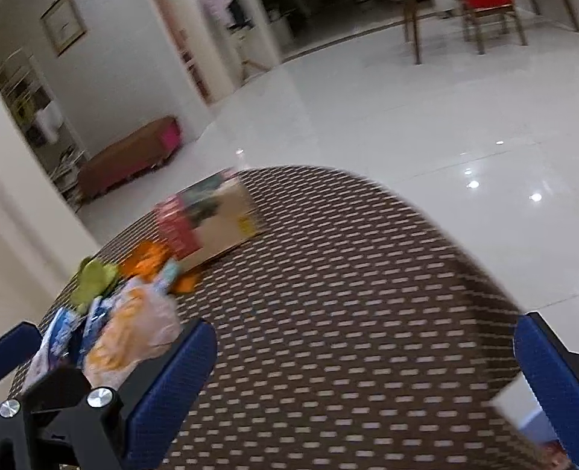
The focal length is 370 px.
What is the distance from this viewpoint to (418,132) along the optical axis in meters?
1.760

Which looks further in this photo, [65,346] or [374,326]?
[65,346]

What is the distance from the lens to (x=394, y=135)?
183.8cm

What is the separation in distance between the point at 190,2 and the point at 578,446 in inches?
176.59

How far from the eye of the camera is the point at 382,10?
4258 mm

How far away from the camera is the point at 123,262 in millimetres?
466

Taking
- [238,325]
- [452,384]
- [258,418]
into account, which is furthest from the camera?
[238,325]

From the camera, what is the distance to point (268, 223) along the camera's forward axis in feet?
1.190

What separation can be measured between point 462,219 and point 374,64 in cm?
219.8

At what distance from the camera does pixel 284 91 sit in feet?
10.760

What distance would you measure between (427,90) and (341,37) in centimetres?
257.6

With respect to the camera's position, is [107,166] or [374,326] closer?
[374,326]

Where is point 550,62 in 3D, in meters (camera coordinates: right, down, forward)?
(1.601, -1.099, 1.744)

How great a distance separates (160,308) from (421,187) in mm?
1337

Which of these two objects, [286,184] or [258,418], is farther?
[286,184]

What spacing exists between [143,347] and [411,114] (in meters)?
1.984

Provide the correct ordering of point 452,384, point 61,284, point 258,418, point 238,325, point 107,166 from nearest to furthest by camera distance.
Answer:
point 452,384 → point 258,418 → point 238,325 → point 61,284 → point 107,166

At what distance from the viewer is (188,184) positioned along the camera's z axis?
8.522 feet

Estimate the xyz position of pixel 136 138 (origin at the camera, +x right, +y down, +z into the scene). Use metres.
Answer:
(-1.400, -0.826, 3.075)

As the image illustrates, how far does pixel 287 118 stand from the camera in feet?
8.831

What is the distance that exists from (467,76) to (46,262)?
8.841 ft

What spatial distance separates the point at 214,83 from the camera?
406.4cm

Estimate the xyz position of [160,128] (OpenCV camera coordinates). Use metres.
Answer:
(-1.146, -0.884, 3.003)
